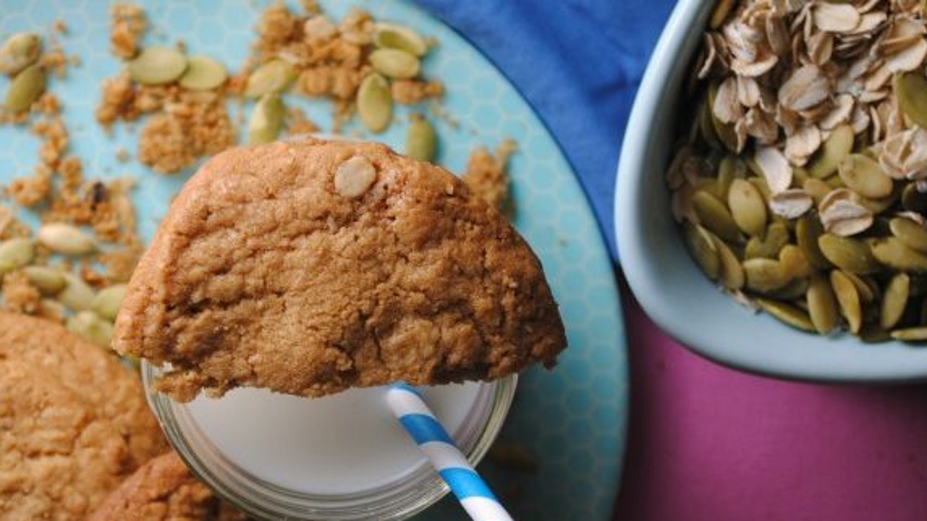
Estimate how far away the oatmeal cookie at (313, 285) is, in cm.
43.9
